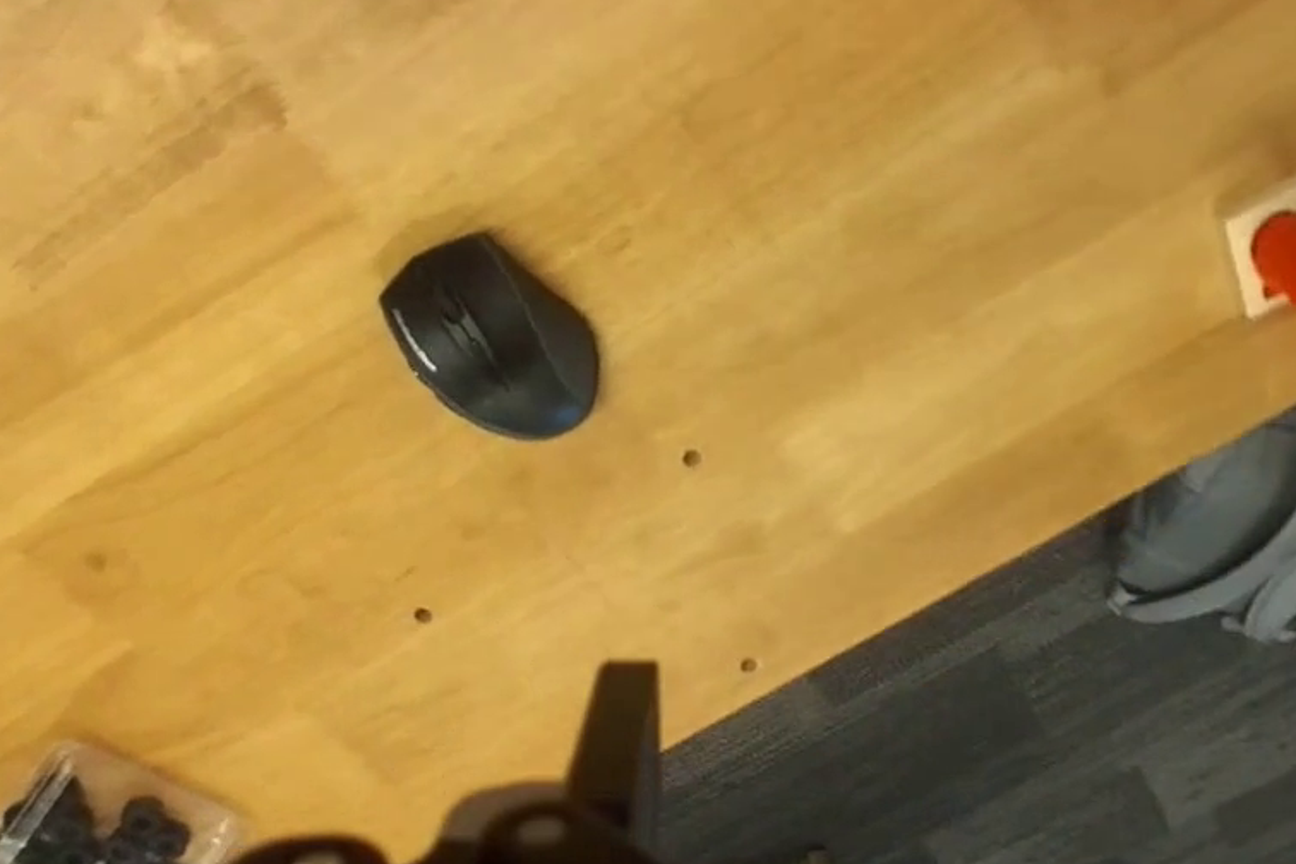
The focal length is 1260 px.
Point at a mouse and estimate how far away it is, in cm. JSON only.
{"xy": [492, 335], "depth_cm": 53.5}
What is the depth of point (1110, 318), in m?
0.610
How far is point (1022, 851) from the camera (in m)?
1.917
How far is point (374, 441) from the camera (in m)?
0.583
